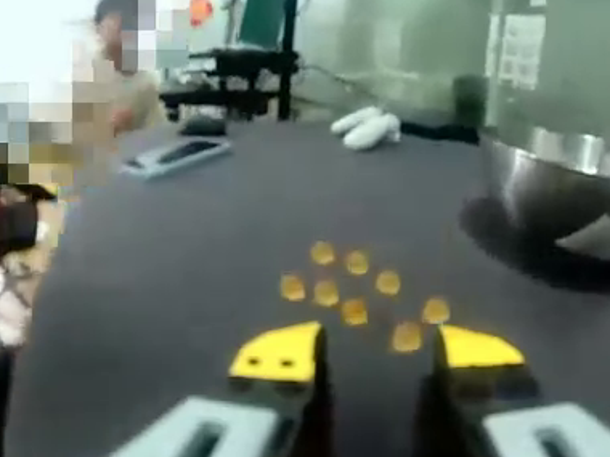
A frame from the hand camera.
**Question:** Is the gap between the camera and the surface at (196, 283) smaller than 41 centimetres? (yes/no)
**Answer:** yes

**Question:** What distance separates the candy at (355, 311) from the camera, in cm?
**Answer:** 18.7 centimetres

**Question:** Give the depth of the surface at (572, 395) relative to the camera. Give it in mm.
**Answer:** 110 millimetres

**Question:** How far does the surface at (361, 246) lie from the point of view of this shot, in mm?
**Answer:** 255 millimetres

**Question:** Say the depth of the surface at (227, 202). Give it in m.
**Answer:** 0.322 metres

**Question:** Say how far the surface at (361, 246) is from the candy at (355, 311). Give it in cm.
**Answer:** 7.8 centimetres

